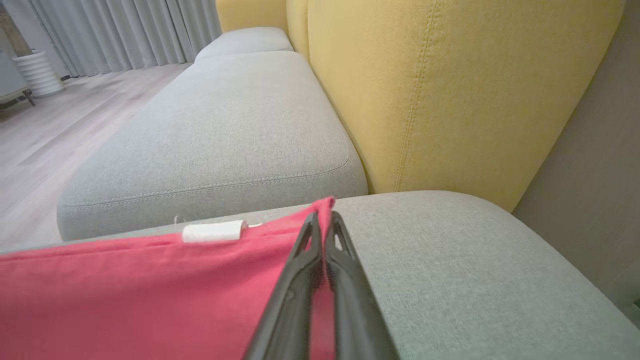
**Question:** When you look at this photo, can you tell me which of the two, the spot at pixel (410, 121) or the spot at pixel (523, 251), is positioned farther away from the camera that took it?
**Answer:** spot at pixel (410, 121)

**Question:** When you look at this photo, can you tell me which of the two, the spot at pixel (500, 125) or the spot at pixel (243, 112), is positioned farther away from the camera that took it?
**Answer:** spot at pixel (243, 112)

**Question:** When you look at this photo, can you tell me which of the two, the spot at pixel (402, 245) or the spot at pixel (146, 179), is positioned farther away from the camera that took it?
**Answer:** spot at pixel (146, 179)

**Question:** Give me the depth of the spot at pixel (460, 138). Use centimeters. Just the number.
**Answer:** 35.6

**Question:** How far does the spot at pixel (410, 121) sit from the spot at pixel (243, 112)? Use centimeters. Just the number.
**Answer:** 36.2

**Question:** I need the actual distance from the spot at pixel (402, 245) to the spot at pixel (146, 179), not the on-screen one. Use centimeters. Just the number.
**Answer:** 41.0

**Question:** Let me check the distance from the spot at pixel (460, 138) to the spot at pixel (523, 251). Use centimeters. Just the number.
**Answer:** 18.0

